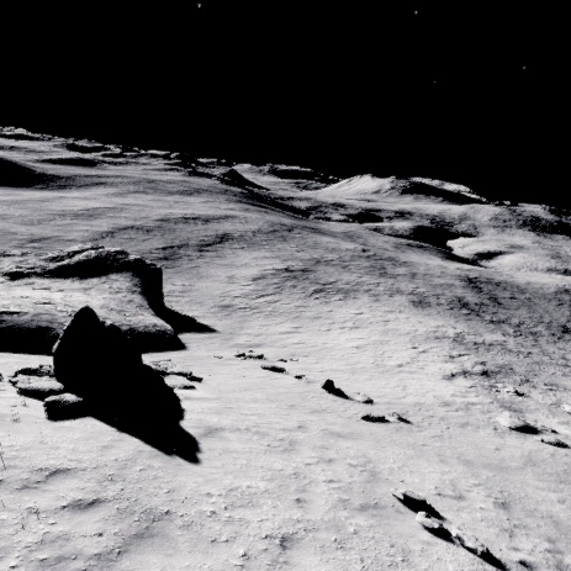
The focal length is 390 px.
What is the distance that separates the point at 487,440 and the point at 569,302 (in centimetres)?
6342

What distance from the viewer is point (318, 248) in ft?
249

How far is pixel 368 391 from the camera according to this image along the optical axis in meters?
19.3

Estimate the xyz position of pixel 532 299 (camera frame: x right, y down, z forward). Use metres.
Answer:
(37.29, 2.00, 64.79)

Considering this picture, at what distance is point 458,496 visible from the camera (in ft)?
32.8

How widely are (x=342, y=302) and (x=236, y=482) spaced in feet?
131

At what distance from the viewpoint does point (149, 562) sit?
17.3 feet

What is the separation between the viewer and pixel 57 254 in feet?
129

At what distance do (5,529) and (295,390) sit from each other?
13102 millimetres

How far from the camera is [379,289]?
55.3 meters

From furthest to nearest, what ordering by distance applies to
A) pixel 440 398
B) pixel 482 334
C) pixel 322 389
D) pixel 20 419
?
pixel 482 334, pixel 440 398, pixel 322 389, pixel 20 419

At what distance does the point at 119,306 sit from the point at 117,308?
886 millimetres

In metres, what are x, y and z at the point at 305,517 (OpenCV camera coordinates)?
(0.32, 4.23, 7.43)

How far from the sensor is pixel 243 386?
16861 millimetres

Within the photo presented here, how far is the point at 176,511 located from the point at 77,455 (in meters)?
2.47

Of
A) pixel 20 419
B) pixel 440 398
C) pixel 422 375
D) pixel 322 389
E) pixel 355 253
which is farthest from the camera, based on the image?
pixel 355 253

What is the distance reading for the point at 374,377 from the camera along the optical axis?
22603 mm

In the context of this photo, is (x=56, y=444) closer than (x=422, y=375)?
Yes

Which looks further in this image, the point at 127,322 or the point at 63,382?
the point at 127,322

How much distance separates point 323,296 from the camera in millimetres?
48964

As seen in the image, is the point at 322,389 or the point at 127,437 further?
the point at 322,389

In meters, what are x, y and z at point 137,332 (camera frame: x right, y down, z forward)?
(-9.54, 3.01, 24.53)

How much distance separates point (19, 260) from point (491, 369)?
42274mm
